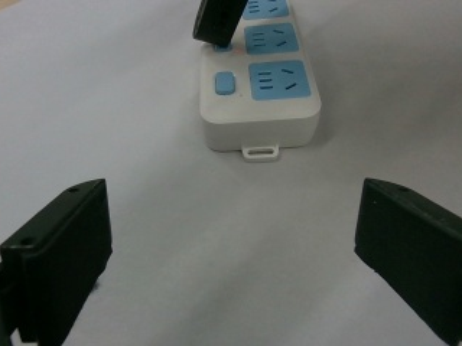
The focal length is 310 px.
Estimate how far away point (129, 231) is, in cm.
17.6
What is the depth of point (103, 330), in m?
0.147
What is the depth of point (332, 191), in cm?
17.7
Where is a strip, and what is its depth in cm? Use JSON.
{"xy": [260, 117], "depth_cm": 17.6}
